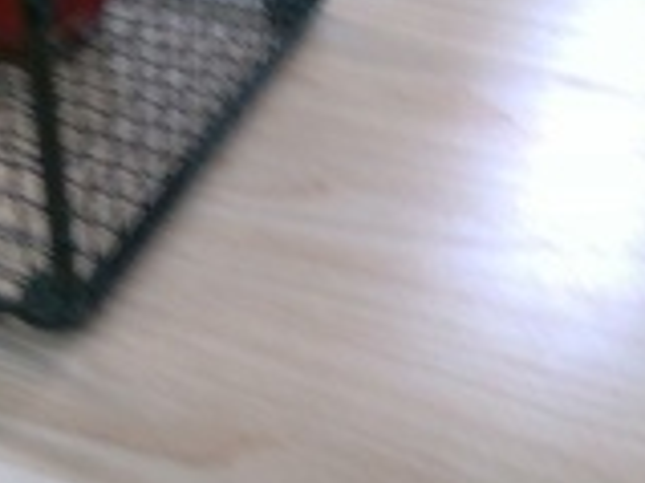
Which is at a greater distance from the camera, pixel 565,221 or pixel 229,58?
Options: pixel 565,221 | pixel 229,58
pixel 229,58

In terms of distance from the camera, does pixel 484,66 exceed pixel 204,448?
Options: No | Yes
Yes

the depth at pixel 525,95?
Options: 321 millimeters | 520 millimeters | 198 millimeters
321 millimeters

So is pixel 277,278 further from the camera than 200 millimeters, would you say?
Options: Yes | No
Yes

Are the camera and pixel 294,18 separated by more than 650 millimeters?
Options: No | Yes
No

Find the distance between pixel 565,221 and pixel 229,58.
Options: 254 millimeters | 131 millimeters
131 millimeters

